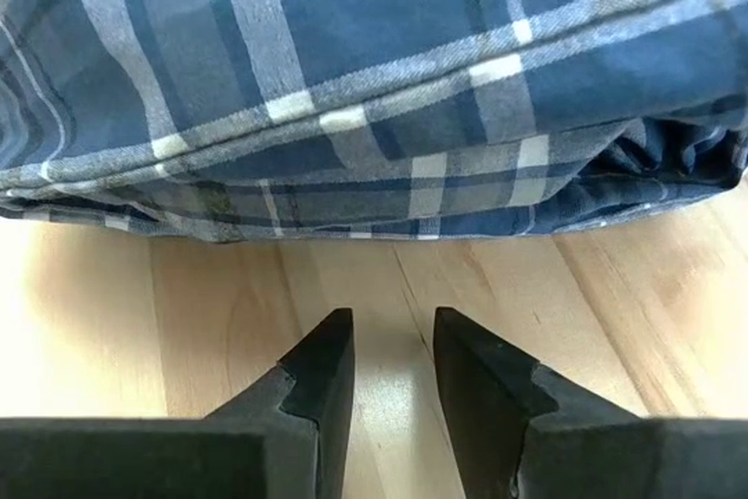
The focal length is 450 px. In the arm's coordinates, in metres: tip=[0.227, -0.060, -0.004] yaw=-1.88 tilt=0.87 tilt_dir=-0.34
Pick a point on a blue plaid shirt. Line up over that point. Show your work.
Blue plaid shirt: pixel (356, 112)
Where the gripper would land: (381, 353)
Gap right in the picture ≈ -0.011 m
Gap up in the picture ≈ 0.011 m
Picture right, in the arm's axes = (cos(yaw), sin(yaw)) = (cos(-1.88), sin(-1.88)) = (-0.304, -0.953)
Picture up, in the arm's axes = (-sin(yaw), cos(yaw)) = (0.953, -0.304)
Move = gap right × picture right + gap up × picture up = -0.011 × (-0.304, -0.953) + 0.011 × (0.953, -0.304) = (0.014, 0.007) m
Goal = tip + move = (0.227, -0.060) + (0.014, 0.007) = (0.241, -0.053) m
Distance to move = √(0.014² + 0.007²) = 0.016 m
Lined up before moving (within 0.02 m)? 0.016 < 0.02, so yes
